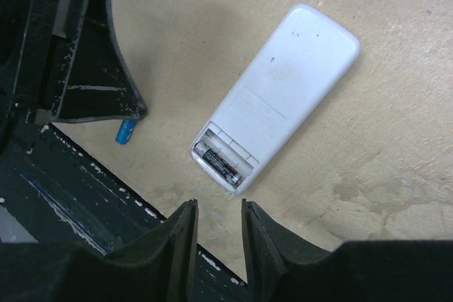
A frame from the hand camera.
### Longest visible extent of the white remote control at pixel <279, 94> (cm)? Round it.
13 centimeters

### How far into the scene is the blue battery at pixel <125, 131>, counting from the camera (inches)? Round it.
9 inches

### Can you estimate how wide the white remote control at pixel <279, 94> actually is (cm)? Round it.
5 centimeters

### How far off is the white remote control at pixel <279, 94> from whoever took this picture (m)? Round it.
0.18 meters

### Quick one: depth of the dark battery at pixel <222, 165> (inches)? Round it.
8 inches

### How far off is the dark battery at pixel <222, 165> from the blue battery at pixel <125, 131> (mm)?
97 millimeters

